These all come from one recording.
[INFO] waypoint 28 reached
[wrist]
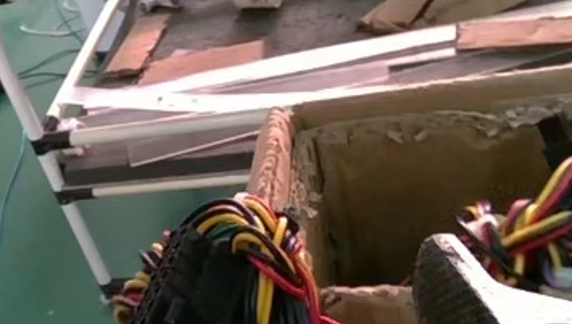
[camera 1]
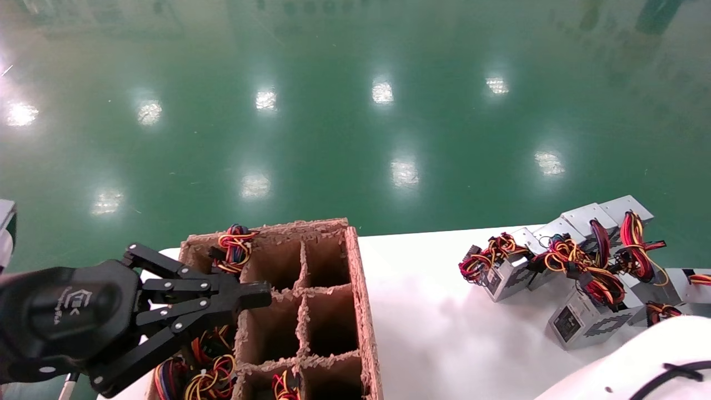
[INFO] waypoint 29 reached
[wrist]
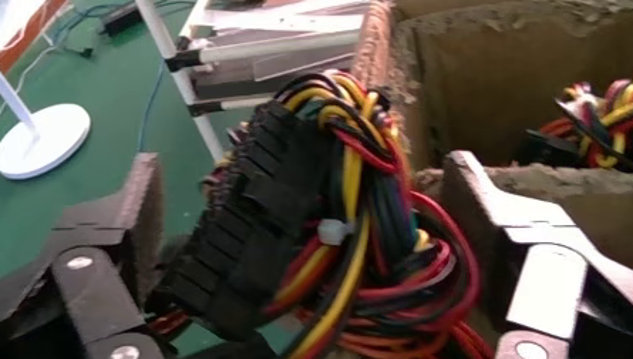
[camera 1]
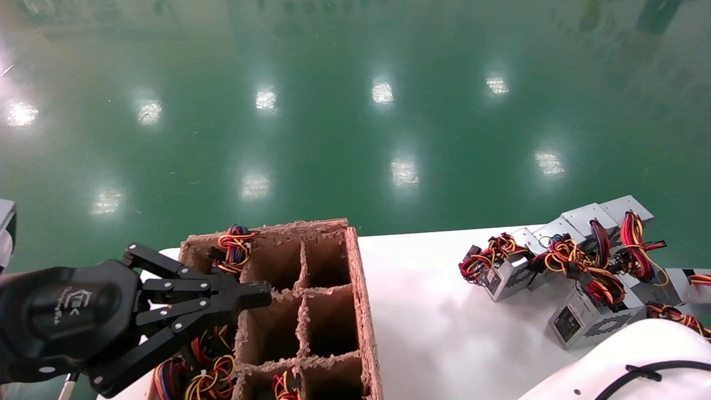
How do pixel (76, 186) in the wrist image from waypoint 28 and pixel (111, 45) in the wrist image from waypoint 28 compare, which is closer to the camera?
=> Pixel (76, 186) in the wrist image from waypoint 28
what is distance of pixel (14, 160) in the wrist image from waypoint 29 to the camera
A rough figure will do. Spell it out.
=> One hundred eighty-eight centimetres
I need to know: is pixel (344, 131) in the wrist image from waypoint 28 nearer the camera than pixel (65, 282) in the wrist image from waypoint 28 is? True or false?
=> True
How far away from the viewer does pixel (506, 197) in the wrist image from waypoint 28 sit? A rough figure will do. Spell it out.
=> Twenty-seven centimetres
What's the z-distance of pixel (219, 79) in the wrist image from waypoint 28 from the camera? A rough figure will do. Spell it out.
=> One hundred thirty centimetres
